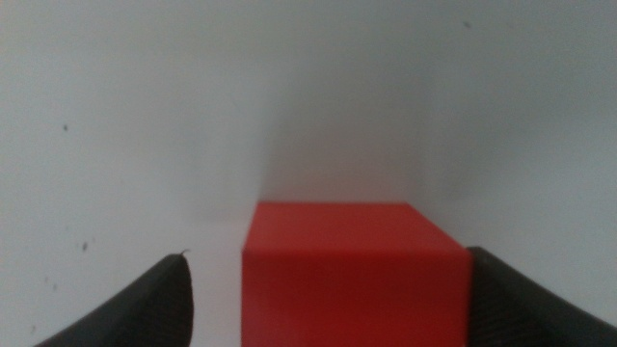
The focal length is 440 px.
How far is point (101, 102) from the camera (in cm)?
14.4
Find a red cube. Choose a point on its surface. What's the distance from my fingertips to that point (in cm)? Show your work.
Where the fingertips would meet: pixel (326, 280), depth ≈ 11.9 cm
Red cube: pixel (352, 275), depth ≈ 10.4 cm
Ahead = object depth − fingertip depth = 10.4 − 11.9 = -1.5 cm
Right of the fingertips ≈ 0.6 cm
Down from the fingertips ≈ -0.5 cm
Distance = √(ahead² + right² + down²) = √((-1.5)² + 0.6² + (-0.5)²) = 1.7 cm
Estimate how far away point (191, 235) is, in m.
0.150
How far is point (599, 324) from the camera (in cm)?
7.8
